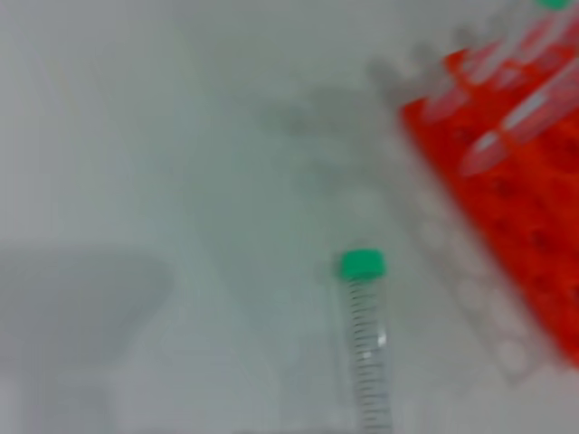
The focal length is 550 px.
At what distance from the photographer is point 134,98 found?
0.864ft

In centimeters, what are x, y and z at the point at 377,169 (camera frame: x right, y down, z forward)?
(4.9, -2.6, 29.0)

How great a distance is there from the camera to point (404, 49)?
0.336 metres

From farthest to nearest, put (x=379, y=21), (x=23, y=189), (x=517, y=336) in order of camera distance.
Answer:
(x=379, y=21) > (x=517, y=336) > (x=23, y=189)

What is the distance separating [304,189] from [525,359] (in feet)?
0.443

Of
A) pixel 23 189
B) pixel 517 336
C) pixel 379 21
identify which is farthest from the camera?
pixel 379 21

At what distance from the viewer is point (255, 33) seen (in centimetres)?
30.7

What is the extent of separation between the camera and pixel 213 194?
0.843 ft

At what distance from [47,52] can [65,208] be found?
80mm

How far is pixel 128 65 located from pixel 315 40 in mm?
109

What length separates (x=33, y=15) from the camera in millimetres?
263

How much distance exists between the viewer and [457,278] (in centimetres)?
27.6

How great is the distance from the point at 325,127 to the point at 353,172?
0.096ft

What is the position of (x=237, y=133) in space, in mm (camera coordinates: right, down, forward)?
(-23, -43, 277)

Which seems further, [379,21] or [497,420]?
[379,21]

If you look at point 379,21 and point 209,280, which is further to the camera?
point 379,21

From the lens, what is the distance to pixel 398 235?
0.277m

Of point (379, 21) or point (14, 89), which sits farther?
point (379, 21)

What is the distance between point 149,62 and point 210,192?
7.3cm

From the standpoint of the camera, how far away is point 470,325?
0.268 metres

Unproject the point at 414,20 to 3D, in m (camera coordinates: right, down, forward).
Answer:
(0.083, -0.126, 0.352)

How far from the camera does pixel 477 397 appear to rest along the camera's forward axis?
25.3 centimetres

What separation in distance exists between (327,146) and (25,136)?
0.142m
